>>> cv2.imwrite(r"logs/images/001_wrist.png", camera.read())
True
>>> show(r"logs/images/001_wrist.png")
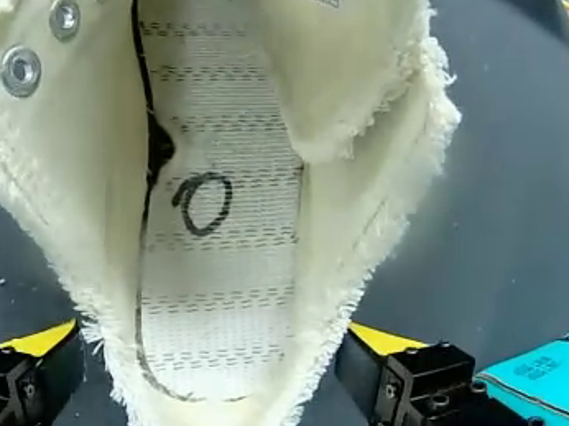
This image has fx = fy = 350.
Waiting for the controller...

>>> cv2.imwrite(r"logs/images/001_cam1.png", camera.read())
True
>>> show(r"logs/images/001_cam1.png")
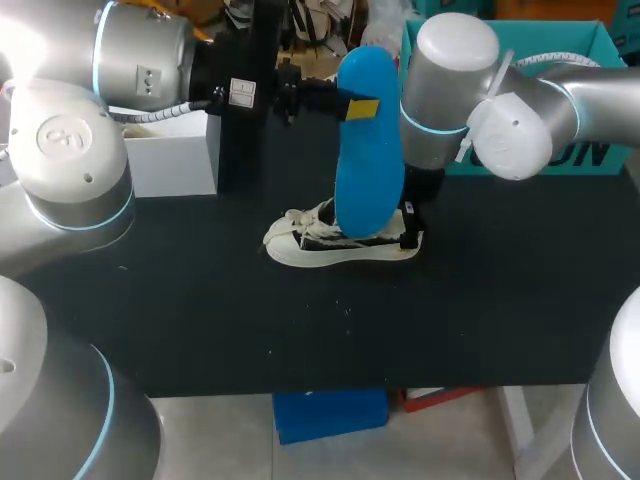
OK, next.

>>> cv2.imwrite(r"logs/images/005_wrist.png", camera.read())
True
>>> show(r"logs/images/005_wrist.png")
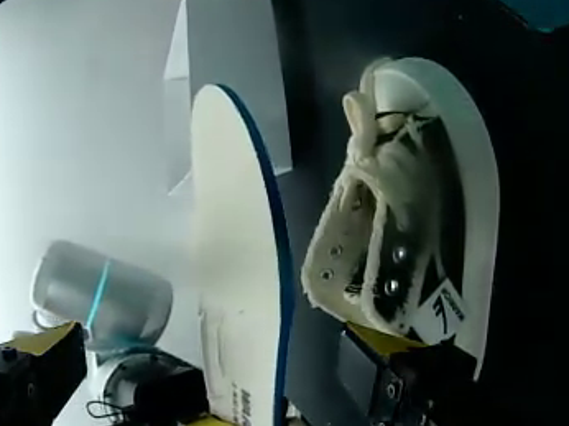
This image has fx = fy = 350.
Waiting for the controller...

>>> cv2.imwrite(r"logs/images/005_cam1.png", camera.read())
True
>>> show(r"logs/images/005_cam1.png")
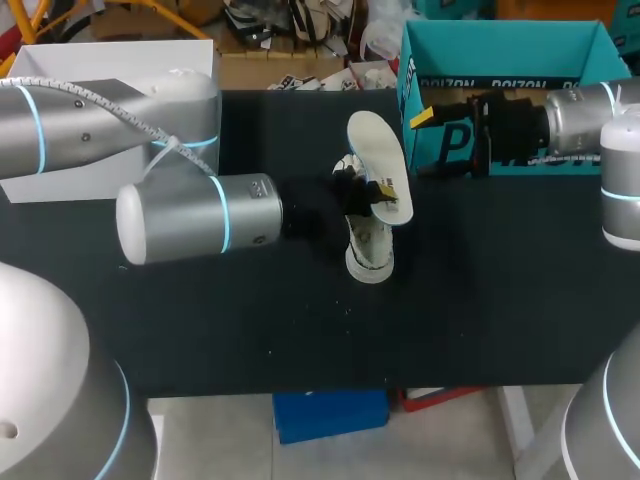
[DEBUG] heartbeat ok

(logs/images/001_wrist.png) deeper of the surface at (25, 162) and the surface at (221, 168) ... surface at (221, 168)
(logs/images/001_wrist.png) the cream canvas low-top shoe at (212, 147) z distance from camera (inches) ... 5.3
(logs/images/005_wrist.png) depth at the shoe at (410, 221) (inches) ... 7.4
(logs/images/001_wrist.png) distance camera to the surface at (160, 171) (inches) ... 5.0
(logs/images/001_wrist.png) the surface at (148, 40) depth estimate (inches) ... 5.1
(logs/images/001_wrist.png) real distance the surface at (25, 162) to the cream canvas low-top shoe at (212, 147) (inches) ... 3.3
